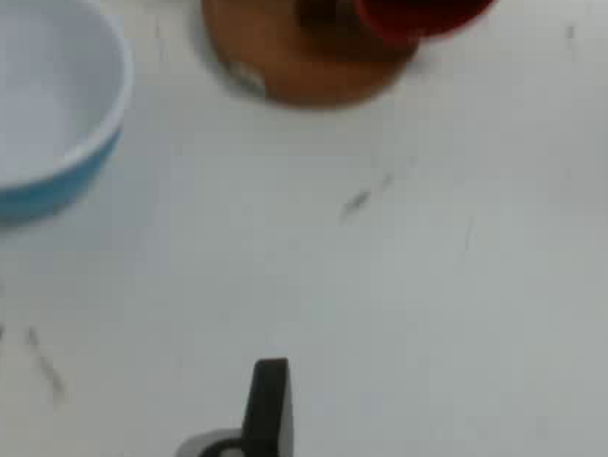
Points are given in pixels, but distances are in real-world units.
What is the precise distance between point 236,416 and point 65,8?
241 mm

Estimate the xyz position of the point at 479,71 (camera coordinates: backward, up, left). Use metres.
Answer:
(-0.608, 0.106, -0.119)

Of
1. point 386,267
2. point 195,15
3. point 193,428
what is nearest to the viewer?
point 193,428

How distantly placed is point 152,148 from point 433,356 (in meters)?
0.210

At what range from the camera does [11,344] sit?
47.3cm

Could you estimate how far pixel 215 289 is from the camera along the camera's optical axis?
505 millimetres

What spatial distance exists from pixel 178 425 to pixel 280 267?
0.361ft

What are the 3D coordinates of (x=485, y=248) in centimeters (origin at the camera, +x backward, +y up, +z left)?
(-53.8, -1.2, -11.0)

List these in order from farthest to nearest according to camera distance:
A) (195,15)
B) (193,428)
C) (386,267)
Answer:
(195,15), (386,267), (193,428)

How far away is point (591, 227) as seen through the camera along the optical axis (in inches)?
21.68

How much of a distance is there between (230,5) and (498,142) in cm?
19.4

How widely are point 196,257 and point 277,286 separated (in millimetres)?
50

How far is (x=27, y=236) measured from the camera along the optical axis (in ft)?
1.660

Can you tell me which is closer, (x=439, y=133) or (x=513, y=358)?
(x=513, y=358)

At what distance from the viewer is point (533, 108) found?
595 mm

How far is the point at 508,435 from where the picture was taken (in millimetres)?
482

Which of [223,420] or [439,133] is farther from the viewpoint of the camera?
[439,133]

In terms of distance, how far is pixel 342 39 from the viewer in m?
0.580

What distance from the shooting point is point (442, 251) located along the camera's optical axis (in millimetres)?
536

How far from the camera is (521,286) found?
20.72 inches

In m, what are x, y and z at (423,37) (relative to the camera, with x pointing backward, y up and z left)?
(-0.538, 0.114, -0.071)

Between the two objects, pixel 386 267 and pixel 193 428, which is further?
pixel 386 267

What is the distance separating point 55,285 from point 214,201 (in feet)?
0.340
